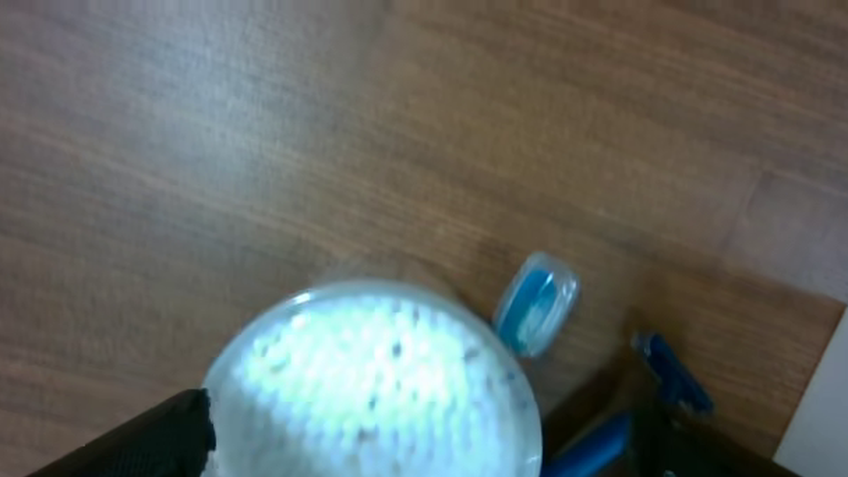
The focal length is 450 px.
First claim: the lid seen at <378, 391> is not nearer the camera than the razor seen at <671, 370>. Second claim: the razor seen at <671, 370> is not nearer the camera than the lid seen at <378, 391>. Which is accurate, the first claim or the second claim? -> the second claim
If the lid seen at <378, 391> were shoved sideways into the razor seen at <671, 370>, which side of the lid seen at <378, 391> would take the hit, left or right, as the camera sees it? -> right
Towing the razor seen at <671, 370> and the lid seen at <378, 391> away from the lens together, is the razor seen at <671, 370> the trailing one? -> no
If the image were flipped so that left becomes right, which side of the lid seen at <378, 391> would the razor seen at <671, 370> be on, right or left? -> left
